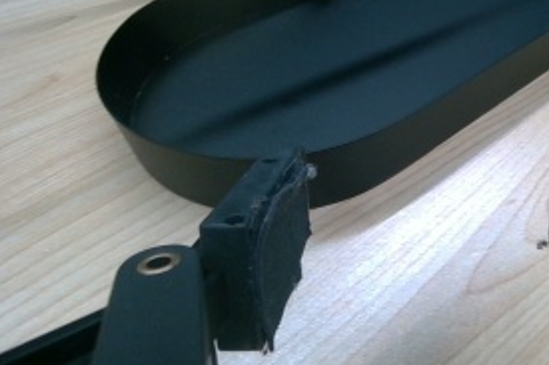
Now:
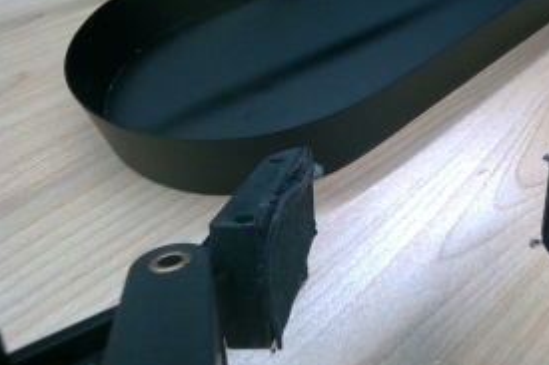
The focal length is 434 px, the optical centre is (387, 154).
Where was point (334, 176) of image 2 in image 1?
[360, 198]
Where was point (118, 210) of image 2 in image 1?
[141, 222]
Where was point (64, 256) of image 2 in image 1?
[86, 268]
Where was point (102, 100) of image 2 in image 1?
[129, 108]
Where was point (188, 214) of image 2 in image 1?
hidden
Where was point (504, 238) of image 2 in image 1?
[534, 274]
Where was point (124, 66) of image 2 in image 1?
[152, 73]
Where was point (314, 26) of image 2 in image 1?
[342, 41]
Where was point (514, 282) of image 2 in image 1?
[545, 322]
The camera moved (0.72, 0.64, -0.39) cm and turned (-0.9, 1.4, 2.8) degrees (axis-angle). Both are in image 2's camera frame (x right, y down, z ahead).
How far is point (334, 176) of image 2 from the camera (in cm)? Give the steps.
In image 1: (360, 198)
Lens distortion: small
Without the rotation = (360, 198) rotated by (0.9, -1.4, -2.8) degrees = (351, 193)
Parallax in x = 351 - 334 = 17 px
Pixels from centre = 351 - 387 = -36 px
Depth = (focal length * move right - pixels from centre * move ahead) / parallax = (434 * 0.72 - (-36) * (-0.39)) / 17 = (312.48 - 14.04) / 17 = 298.44 / 17 = 17.6 cm
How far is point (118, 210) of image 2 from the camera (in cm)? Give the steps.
In image 1: (141, 222)
Lens distortion: small
Without the rotation = (141, 222) rotated by (0.9, -1.4, -2.8) degrees = (131, 228)
Parallax in y = 228 - 210 = 18 px
Pixels from centre = 228 - 154 = 74 px
Depth = (focal length * move down - pixels from centre * move ahead) / parallax = (434 * 0.64 - 74 * (-0.39)) / 18 = (277.76 - (-28.86)) / 18 = 306.62 / 18 = 17.0 cm
